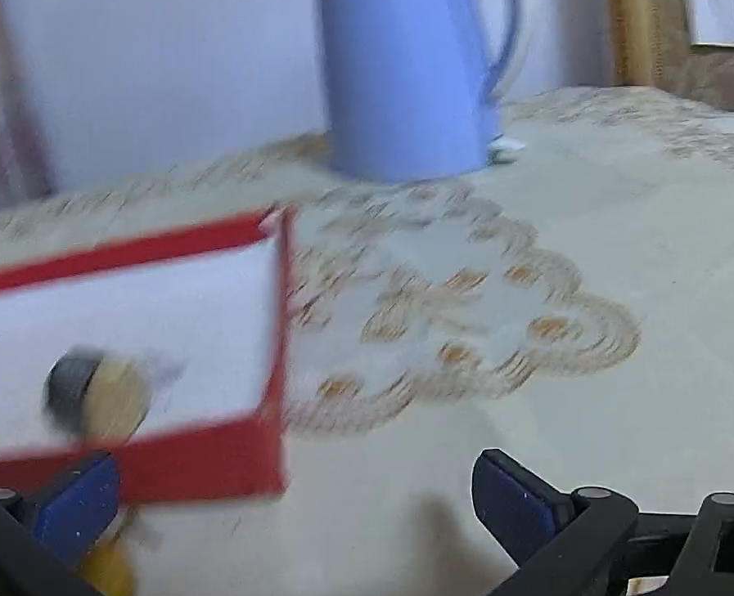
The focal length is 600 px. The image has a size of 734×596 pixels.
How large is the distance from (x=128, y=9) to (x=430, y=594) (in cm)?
125.2

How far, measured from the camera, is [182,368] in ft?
0.90

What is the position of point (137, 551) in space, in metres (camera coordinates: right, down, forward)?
(-0.073, 0.084, 0.178)

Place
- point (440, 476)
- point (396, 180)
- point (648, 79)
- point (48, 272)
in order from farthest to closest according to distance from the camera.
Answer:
point (648, 79), point (396, 180), point (48, 272), point (440, 476)

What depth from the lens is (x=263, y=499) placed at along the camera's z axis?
0.20 m

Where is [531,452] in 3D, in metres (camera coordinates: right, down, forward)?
(0.057, 0.052, 0.199)

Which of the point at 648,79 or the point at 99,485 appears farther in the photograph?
the point at 648,79

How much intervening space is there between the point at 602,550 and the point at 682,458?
0.13m

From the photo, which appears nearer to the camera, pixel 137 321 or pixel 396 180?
pixel 137 321

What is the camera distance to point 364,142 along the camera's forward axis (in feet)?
1.61

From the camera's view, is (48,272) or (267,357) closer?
(267,357)

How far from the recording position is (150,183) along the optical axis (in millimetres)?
617

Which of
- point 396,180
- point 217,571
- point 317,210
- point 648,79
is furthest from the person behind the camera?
point 648,79

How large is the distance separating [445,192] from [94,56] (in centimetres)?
104.2

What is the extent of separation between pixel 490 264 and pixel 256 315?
129 mm

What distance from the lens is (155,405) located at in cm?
25.0

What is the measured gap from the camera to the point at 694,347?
0.24m

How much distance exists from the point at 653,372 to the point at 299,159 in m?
0.45

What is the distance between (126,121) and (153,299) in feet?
3.37

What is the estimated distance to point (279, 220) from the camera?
0.34 metres

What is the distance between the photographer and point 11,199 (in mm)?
1255

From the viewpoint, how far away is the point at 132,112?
1196 millimetres

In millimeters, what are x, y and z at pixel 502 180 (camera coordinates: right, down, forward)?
(104, -90, 457)
